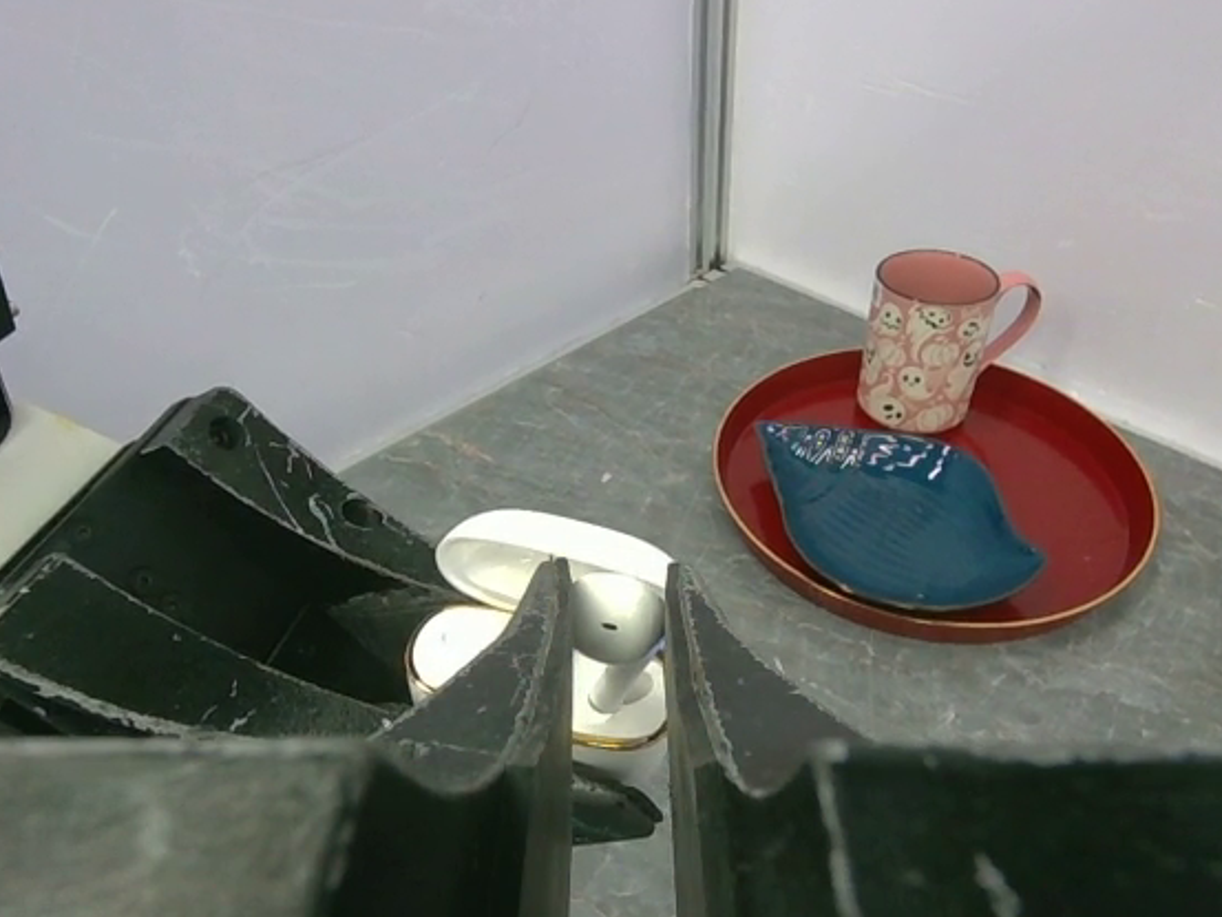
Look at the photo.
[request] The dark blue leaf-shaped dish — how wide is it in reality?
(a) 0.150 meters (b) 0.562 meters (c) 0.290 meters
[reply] (a)
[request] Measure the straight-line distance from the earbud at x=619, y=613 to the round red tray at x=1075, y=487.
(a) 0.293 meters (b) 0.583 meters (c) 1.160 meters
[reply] (b)
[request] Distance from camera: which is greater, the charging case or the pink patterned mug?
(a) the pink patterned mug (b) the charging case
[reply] (a)
